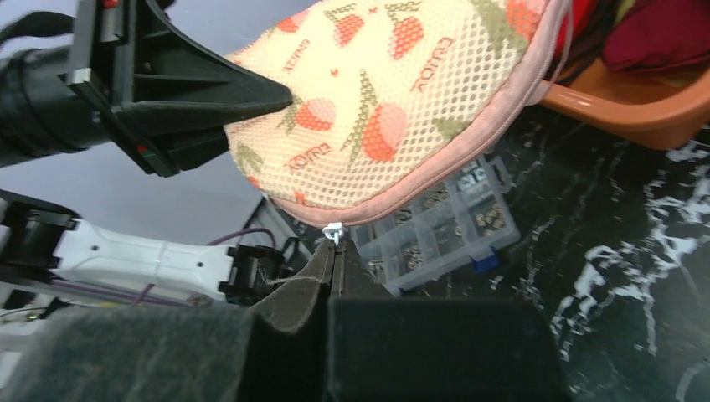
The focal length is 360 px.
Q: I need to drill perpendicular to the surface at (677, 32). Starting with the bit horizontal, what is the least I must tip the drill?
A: 80°
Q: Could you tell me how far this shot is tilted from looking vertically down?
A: 51°
